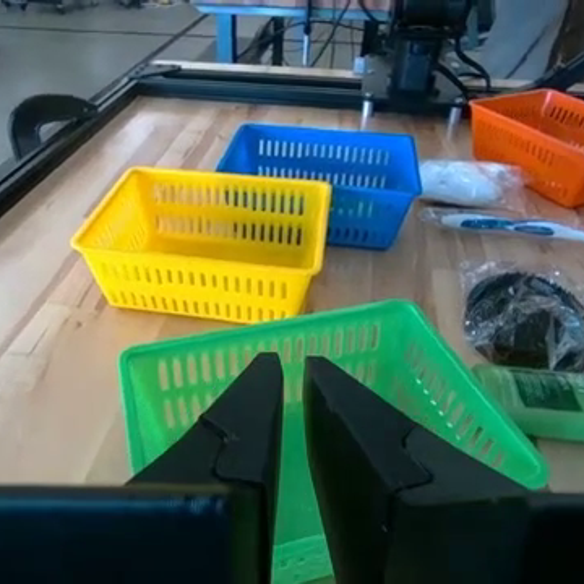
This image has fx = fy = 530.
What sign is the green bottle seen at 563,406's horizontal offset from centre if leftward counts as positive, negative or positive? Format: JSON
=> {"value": "negative"}
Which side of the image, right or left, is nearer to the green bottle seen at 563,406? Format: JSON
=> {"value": "right"}
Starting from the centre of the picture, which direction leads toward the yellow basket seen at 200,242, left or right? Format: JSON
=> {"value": "left"}
